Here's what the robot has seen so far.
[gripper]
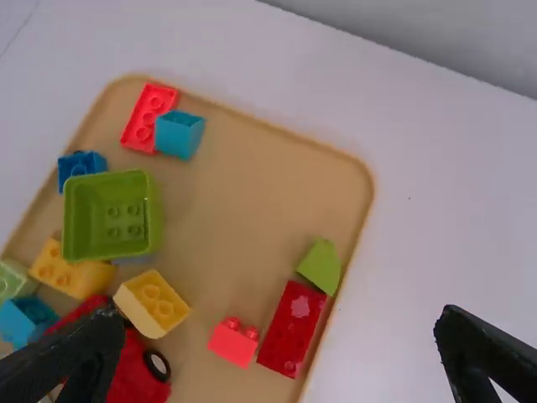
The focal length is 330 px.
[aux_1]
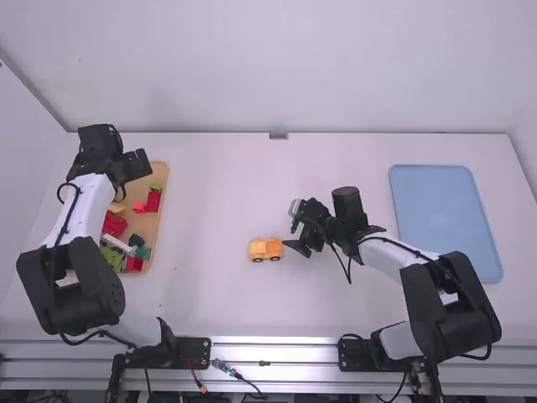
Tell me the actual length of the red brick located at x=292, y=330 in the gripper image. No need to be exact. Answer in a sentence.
It's 7 centimetres long.

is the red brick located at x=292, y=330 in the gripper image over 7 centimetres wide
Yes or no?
no

